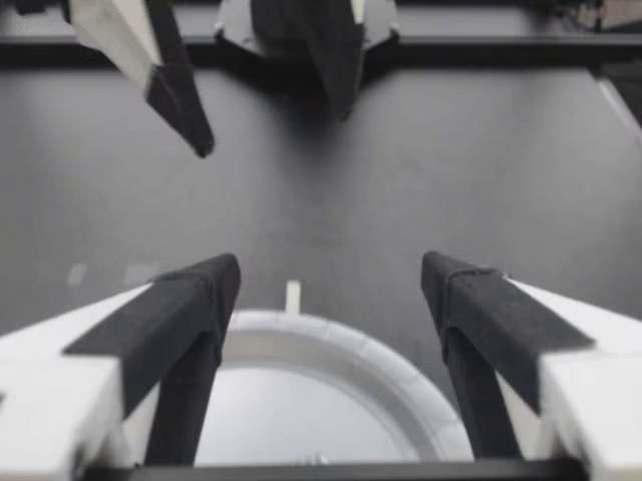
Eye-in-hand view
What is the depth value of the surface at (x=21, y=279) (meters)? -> approx. 0.412 meters
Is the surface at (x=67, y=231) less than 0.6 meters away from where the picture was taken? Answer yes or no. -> yes
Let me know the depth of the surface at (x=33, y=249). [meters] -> approx. 0.432 meters
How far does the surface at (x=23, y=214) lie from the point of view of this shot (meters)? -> approx. 0.457 meters
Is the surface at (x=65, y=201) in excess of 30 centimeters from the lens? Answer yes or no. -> yes
